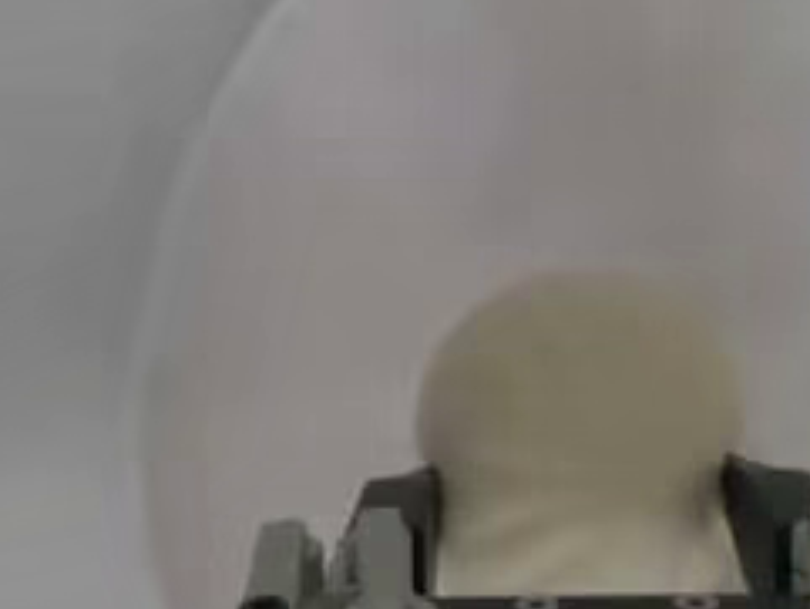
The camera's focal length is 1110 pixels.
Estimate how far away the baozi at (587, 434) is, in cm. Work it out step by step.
Physical size ≈ 7.0 cm
Edge pixels: (418, 434), (741, 434)
Apparent size = 741 - 418 = 323 px
Distance from the camera = focal length * physical size / apparent size = 1110 * 7.0 / 323 = 24.1 cm
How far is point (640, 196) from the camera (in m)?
0.296
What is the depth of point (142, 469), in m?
0.252
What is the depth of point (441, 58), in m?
0.273
